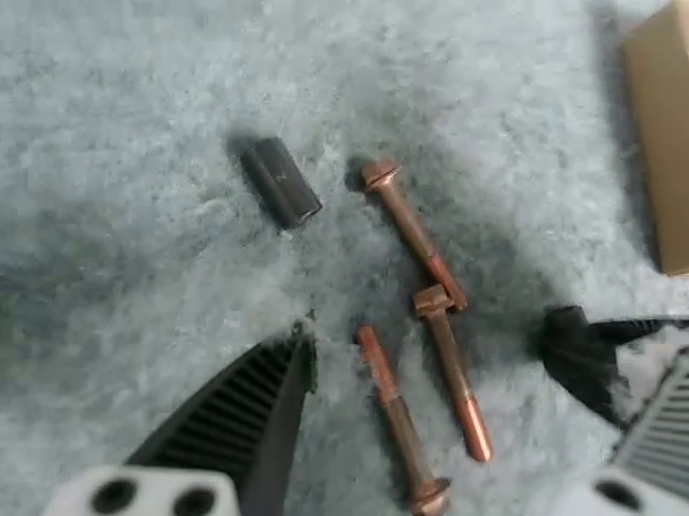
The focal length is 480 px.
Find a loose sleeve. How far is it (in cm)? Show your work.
Position in the image: (281, 181)
Endpoints: (259, 192), (297, 167)
Span in the image = √((297 - 259)² + (192 - 167)²) = 45 px
Actual span ≈ 1.7 cm
Depth = focal length · actual span / span in the image = 480 · 1.7 / 45 = 18.1 cm
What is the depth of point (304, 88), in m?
0.211
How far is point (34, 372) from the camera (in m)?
0.152
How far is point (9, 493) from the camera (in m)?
0.143
